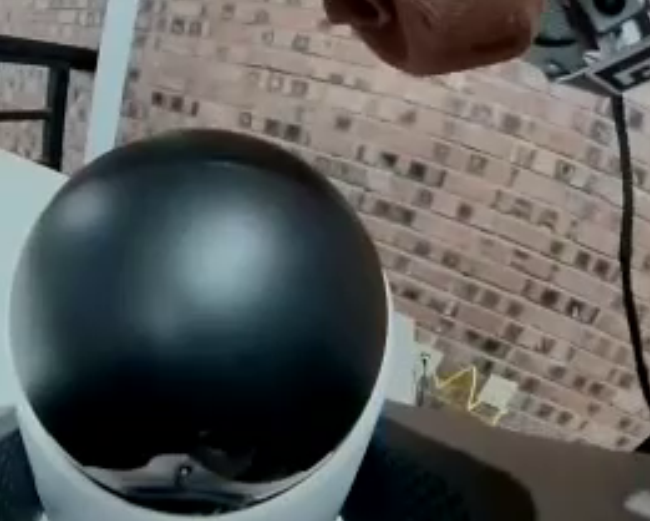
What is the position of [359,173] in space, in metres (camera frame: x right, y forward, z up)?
(0.100, 1.041, 0.233)

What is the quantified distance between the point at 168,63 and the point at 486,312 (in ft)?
3.967

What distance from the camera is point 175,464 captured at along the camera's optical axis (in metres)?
0.048

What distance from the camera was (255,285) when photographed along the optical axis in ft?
0.163

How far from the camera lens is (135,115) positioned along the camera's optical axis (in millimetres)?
1113

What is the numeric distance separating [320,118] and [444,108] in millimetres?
324

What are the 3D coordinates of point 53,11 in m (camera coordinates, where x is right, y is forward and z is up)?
(-1.007, 1.035, 1.010)

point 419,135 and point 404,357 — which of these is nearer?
point 404,357

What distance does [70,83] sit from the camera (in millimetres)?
1119

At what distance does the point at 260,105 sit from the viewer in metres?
1.032

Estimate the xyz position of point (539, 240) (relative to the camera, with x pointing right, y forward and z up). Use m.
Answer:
(0.562, 1.002, 0.043)

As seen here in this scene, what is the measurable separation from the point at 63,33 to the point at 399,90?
49.79 inches

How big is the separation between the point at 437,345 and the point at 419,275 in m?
0.219

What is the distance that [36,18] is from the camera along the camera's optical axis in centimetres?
105.7

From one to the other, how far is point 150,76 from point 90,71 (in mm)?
234

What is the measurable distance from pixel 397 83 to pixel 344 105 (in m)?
0.147

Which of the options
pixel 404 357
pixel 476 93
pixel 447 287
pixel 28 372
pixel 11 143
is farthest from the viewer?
pixel 11 143

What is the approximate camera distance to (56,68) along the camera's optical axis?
886mm

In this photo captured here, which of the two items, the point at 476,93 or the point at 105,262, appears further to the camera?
the point at 476,93

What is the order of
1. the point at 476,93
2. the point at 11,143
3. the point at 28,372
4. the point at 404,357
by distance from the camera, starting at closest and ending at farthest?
the point at 28,372, the point at 404,357, the point at 476,93, the point at 11,143

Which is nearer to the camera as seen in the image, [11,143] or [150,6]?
[150,6]

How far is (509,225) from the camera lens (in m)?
1.005

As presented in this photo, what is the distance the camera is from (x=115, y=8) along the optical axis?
0.836 m
